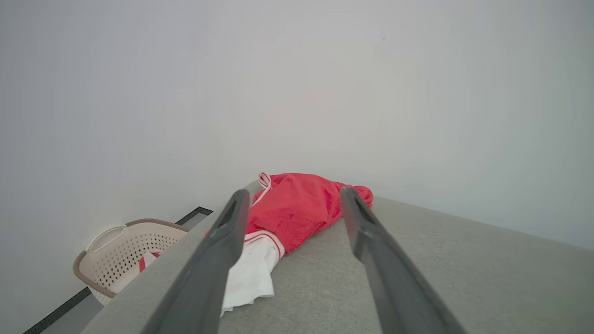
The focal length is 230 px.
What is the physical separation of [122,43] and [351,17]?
592 mm

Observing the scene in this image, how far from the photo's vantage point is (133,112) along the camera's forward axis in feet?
2.113

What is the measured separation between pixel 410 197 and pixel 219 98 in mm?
680

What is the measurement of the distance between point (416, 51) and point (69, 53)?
79.0cm

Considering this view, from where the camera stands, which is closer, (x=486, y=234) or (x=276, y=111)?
(x=486, y=234)

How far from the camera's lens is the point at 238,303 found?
0.252 metres

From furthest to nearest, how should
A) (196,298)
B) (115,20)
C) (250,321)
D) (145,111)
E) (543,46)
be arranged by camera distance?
(145,111) > (115,20) > (543,46) > (250,321) > (196,298)

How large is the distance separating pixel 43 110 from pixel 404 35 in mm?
818

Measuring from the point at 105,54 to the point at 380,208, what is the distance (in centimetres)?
74.6

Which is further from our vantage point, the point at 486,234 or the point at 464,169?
the point at 464,169

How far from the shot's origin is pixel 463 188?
60.4 cm

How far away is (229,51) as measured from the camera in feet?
2.287

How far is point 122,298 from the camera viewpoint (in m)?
0.270

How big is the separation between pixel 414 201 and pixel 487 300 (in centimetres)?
40.5

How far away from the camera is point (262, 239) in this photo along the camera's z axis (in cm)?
29.9

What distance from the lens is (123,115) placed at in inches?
24.30

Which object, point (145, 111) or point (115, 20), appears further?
point (145, 111)

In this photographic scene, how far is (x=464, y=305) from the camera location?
0.265 meters

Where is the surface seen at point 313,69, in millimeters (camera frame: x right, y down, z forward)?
(47, -253, 625)

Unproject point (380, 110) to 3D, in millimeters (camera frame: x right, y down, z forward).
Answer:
(224, -135, 602)

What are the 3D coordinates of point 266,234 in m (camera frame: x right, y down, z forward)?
(-0.040, 0.098, 0.308)

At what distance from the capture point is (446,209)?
636 mm

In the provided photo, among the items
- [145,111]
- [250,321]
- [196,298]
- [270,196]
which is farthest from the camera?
[145,111]
